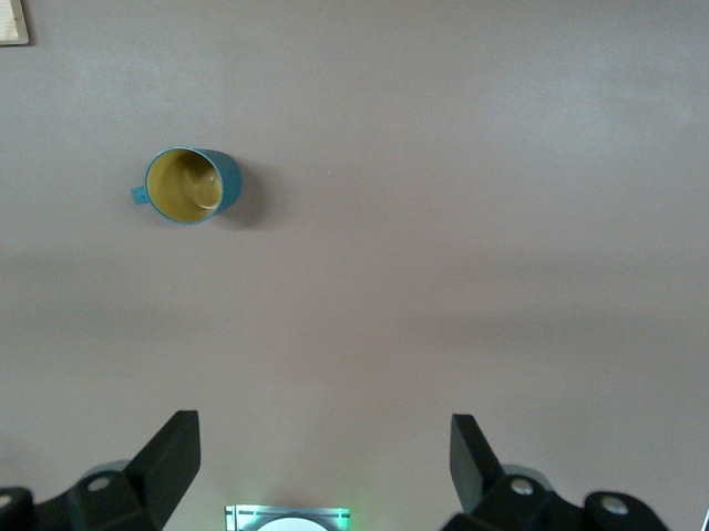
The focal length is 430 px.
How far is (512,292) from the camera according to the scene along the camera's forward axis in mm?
581

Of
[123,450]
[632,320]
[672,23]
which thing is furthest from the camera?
[123,450]

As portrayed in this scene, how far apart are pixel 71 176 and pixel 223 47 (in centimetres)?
25.1

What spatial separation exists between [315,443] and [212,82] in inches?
20.30

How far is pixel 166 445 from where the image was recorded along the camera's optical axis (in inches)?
4.92

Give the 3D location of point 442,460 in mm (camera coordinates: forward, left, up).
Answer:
(654, -131, -297)

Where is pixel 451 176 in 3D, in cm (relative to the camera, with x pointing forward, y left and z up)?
(53.8, -11.8, 11.4)

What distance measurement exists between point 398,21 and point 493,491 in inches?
20.21

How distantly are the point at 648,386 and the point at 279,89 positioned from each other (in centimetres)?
65.9

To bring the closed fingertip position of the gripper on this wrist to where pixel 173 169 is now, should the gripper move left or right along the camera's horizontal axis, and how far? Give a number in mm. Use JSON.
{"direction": "left", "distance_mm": 202}

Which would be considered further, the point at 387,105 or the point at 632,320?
the point at 632,320

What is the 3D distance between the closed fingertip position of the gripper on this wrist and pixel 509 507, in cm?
8.1

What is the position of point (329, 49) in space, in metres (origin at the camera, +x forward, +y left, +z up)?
(0.497, 0.032, 0.255)

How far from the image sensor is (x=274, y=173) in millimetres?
536

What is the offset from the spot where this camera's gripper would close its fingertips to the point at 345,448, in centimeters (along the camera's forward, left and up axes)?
(48.2, 0.8, -21.5)

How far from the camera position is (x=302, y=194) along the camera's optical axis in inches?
21.38

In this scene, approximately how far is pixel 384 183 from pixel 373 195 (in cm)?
2.1

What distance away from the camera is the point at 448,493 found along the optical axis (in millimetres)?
671

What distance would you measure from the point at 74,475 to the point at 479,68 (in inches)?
32.18

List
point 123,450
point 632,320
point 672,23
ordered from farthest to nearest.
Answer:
point 123,450, point 632,320, point 672,23

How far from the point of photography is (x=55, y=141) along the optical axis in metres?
0.522

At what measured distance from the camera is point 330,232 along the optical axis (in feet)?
1.826

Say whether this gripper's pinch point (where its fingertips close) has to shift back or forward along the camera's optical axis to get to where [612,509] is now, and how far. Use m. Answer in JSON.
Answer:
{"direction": "back", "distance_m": 0.071}

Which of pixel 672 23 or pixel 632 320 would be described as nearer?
pixel 672 23

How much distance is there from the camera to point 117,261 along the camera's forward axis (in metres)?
0.564

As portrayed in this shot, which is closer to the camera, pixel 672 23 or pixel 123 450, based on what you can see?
pixel 672 23

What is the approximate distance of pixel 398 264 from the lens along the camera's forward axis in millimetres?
569
